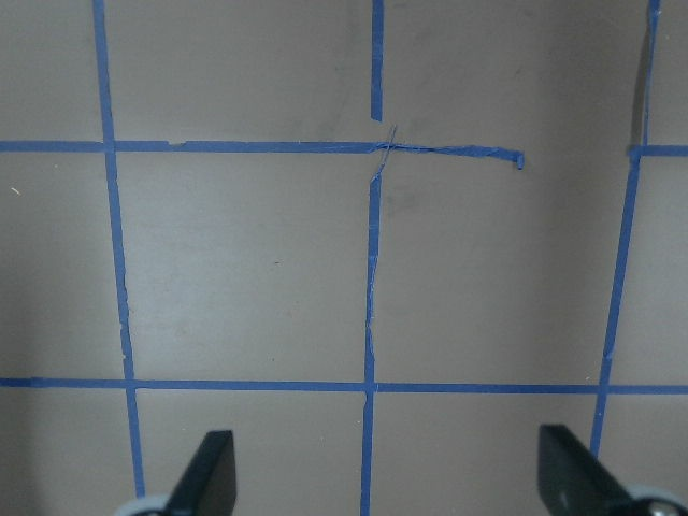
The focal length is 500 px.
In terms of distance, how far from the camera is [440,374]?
50.6cm

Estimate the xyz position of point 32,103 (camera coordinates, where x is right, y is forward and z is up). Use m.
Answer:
(-0.282, 0.448, 0.141)

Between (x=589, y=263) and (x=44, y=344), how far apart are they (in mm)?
544

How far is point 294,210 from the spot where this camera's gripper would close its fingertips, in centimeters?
33.1

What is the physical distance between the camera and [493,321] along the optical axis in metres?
0.49

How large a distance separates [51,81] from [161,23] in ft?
0.37

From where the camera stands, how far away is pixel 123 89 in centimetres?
44.5

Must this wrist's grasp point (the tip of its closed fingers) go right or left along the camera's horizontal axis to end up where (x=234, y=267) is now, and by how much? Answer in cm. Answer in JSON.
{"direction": "left", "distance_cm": 11.9}

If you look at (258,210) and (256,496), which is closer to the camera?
(258,210)

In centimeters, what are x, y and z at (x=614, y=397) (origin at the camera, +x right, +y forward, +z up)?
(27.5, 50.9, -14.1)

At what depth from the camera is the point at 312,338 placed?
498 millimetres

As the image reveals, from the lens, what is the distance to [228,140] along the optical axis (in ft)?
1.49

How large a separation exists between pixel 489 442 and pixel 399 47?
1.313ft

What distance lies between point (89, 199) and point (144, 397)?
0.21 metres

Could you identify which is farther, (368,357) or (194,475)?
(368,357)

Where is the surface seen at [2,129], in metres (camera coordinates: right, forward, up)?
(-0.314, 0.454, 0.119)

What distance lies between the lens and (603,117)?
0.45 metres

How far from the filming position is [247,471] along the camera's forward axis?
0.53 meters

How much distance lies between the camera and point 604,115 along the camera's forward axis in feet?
1.47

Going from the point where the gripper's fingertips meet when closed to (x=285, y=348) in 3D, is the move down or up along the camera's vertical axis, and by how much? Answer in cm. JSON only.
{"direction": "down", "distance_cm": 3.2}

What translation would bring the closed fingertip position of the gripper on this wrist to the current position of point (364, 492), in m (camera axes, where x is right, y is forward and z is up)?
(0.009, 0.377, -0.194)

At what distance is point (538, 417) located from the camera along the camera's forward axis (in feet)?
1.69

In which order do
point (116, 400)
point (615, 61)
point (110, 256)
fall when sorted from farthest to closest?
point (116, 400) → point (110, 256) → point (615, 61)

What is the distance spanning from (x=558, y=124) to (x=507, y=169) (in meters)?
0.06

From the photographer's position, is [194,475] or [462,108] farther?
[462,108]

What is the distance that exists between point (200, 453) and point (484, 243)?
1.276 feet

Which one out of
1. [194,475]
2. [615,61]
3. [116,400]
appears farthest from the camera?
[116,400]
